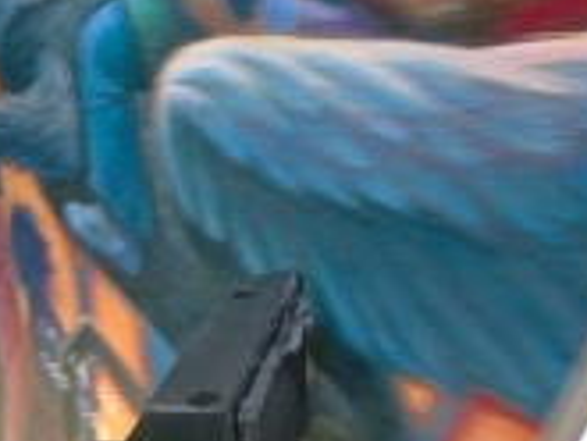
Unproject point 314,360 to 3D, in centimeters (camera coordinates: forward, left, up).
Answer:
(10.0, -0.3, -1.8)

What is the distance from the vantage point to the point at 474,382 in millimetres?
100

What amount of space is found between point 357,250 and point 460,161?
0.066ft

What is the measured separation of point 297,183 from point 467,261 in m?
0.032

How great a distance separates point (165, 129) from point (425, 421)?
70 mm

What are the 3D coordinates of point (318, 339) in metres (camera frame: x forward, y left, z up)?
(0.101, -0.003, -0.016)

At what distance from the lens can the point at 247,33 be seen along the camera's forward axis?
0.125 metres

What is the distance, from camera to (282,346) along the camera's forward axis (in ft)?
0.281

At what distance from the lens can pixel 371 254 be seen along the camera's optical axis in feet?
0.359

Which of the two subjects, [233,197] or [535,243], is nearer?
[535,243]

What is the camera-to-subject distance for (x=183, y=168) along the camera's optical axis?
0.460 feet

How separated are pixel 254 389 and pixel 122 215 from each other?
86 millimetres

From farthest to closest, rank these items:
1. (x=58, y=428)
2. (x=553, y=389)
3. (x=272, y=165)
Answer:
1. (x=58, y=428)
2. (x=272, y=165)
3. (x=553, y=389)

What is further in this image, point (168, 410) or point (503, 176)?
point (503, 176)

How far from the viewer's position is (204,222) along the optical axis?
137mm

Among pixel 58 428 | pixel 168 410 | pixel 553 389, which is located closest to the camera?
pixel 168 410

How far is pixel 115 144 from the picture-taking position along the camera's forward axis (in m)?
0.155

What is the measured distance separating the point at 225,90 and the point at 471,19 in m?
0.047

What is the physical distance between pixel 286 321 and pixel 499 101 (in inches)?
1.48

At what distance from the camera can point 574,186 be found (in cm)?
8.8

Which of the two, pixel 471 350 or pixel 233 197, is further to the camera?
pixel 233 197

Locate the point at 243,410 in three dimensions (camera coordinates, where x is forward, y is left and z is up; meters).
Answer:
(0.073, 0.004, -0.018)

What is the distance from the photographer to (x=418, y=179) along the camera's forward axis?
103mm
